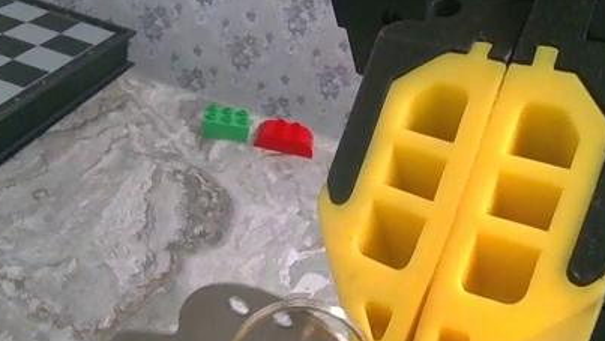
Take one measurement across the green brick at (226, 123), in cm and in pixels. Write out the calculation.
True span: about 4.9 cm
Endpoints: (202, 119), (250, 127)
Apparent span = sqrt((250 - 202)^2 + (127 - 119)^2) = 49 px
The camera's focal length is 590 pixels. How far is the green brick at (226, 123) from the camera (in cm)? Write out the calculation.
Distance from the camera = focal length * true span / apparent span = 590 * 4.9 / 49 = 59.0 cm
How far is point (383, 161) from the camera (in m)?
0.11
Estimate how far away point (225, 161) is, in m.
0.59
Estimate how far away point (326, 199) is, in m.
0.11
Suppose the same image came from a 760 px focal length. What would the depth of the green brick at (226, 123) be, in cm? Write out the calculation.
Distance from the camera = focal length * true span / apparent span = 760 * 4.9 / 49 = 76.0 cm
